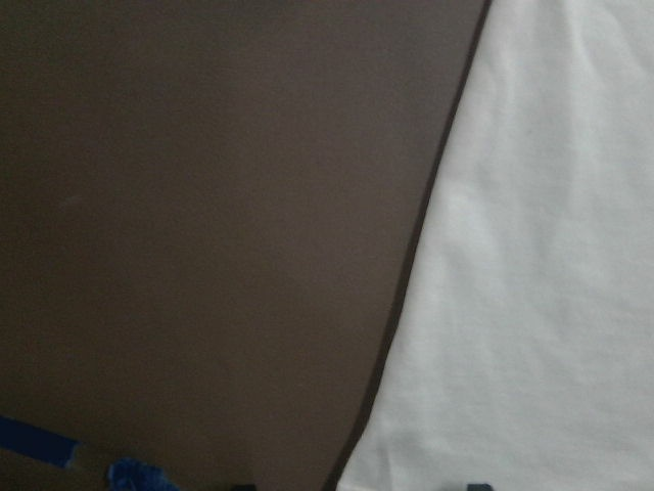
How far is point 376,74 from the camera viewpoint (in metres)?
0.159

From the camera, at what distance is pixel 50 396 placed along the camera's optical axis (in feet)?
0.541

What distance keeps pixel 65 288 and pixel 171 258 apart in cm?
3.8

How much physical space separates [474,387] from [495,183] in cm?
7.2

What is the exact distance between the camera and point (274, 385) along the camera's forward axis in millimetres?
166

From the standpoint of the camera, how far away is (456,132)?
16.3 cm

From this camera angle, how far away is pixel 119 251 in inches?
6.46

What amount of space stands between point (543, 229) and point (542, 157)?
0.025 meters

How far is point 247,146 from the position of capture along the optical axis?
164 millimetres

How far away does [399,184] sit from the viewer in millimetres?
161

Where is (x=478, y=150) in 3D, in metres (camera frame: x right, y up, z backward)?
(0.053, 0.034, -0.165)

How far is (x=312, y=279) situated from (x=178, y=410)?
6.5 cm

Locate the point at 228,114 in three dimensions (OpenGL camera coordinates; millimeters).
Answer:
(-34, 46, -164)

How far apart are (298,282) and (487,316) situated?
0.068 meters

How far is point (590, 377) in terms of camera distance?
0.169 m

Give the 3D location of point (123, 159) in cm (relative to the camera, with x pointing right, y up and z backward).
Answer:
(-7.0, 3.1, -16.4)

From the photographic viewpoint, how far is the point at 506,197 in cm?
16.6

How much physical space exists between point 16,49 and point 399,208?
5.59 inches
